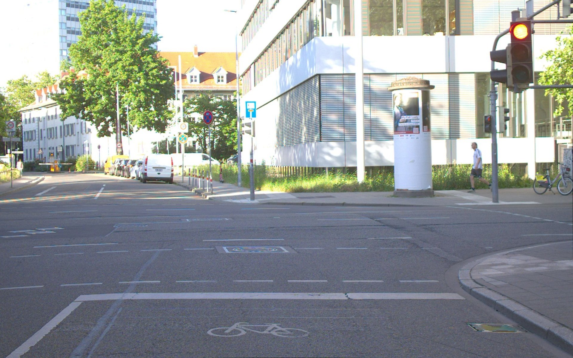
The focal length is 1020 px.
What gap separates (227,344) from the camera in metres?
8.53

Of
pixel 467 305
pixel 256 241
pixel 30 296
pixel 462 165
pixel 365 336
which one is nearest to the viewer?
pixel 365 336

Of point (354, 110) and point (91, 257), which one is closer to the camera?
point (91, 257)

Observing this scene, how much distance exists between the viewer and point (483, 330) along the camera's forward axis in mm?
9447

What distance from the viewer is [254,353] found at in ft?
26.8

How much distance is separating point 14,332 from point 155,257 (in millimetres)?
6275

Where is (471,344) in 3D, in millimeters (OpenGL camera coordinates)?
(1604, -1443, -8760)

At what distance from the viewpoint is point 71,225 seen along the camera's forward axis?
2389 centimetres

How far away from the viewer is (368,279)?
13161 millimetres

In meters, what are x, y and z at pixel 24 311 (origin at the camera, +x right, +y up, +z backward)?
(-2.69, -1.39, -10.59)

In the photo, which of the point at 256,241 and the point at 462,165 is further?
the point at 462,165

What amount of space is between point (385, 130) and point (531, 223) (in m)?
25.1

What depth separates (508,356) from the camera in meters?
8.23

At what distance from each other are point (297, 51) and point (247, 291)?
4819 centimetres

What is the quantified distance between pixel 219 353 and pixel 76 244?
10.9m

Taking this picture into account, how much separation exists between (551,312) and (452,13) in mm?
43625

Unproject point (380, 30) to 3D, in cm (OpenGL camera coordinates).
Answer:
(489, 730, -5192)

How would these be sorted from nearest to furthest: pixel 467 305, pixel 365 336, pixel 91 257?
pixel 365 336 → pixel 467 305 → pixel 91 257

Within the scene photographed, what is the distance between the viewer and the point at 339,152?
47012 millimetres

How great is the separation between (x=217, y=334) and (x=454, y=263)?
6.67 m

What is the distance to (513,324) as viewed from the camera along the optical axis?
9.99 meters

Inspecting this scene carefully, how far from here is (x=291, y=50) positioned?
61.8 m

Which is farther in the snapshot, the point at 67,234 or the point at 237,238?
the point at 67,234
